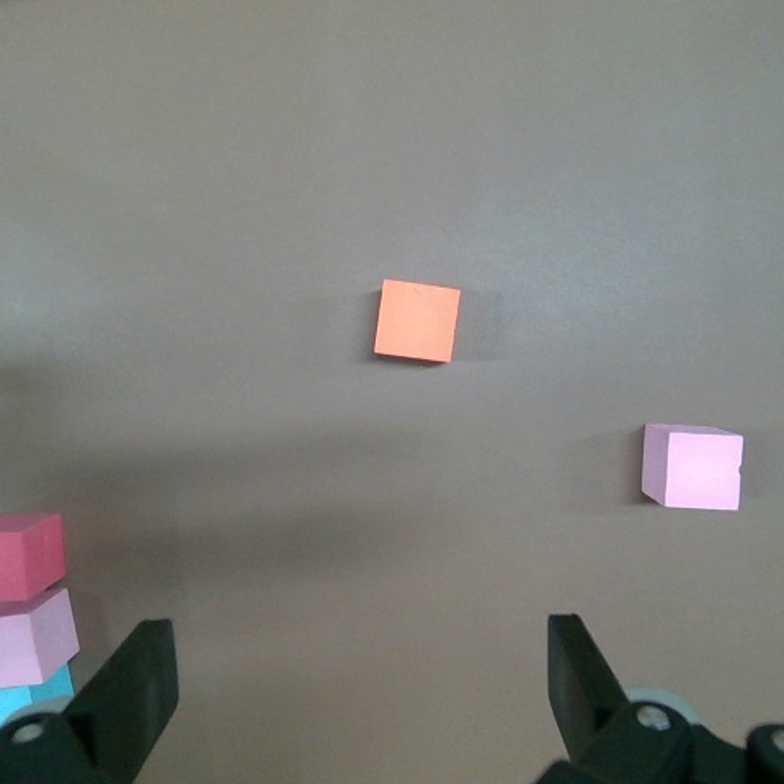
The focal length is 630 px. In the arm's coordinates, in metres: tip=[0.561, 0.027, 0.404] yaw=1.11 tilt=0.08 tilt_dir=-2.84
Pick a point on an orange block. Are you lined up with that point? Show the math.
Orange block: at (418, 311)
Where the gripper would land: (413, 433)
Gap right in the picture ≈ 0.007 m
Gap up in the picture ≈ 0.105 m
Picture right, in the arm's axes = (cos(yaw), sin(yaw)) = (cos(1.11), sin(1.11)) = (0.445, 0.896)
Picture up, in the arm's axes = (-sin(yaw), cos(yaw)) = (-0.896, 0.445)
Move = gap right × picture right + gap up × picture up = 0.007 × (0.445, 0.896) + 0.105 × (-0.896, 0.445) = (-0.091, 0.053) m
New position = tip + move = (0.561, 0.027) + (-0.091, 0.053) = (0.470, 0.080) m
Length of the move = √((-0.091)² + 0.053²) = 0.105 m
Lined up (within 0.02 m)? 0.105 ≥ 0.02, so no
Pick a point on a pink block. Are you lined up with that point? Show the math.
Pink block: at (690, 464)
Where the gripper would land: (413, 433)
Gap right in the picture ≈ 0.223 m
Gap up in the picture ≈ -0.020 m
Picture right, in the arm's axes = (cos(yaw), sin(yaw)) = (cos(1.11), sin(1.11)) = (0.445, 0.896)
Picture up, in the arm's axes = (-sin(yaw), cos(yaw)) = (-0.896, 0.445)
Move = gap right × picture right + gap up × picture up = 0.223 × (0.445, 0.896) + (-0.020) × (-0.896, 0.445) = (0.117, 0.191) m
New position = tip + move = (0.561, 0.027) + (0.117, 0.191) = (0.678, 0.218) m
Length of the move = √(0.117² + 0.191²) = 0.224 m
Lined up (within 0.02 m)? 0.224 ≥ 0.02, so no
